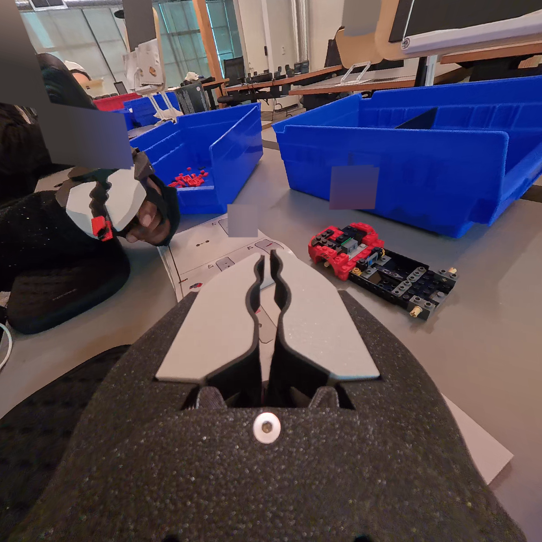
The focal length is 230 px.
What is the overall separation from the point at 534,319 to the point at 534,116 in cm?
27.3

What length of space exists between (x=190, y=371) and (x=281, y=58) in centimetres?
671.3

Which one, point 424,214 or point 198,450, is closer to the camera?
point 198,450

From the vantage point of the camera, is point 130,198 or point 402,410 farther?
point 130,198

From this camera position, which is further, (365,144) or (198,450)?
(365,144)

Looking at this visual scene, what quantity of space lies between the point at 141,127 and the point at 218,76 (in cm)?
414.8

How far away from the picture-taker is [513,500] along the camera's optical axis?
0.354 feet

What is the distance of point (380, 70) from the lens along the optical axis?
6.448 ft

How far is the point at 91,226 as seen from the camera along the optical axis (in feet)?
0.574

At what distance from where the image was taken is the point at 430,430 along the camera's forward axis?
0.172 ft

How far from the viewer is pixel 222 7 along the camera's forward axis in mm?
4944

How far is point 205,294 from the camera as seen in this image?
9.4cm

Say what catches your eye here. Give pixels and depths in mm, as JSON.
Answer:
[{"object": "larger blue bin", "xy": [410, 164], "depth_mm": 224}, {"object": "booklet", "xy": [202, 249], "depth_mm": 305}]

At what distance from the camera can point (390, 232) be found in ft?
0.898

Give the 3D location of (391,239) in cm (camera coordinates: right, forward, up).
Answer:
(14.0, 26.3, 3.6)

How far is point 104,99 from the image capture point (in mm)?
1423

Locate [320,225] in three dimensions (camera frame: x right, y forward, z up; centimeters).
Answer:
(6.7, 30.8, 6.2)

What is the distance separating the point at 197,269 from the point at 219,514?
9.80 inches
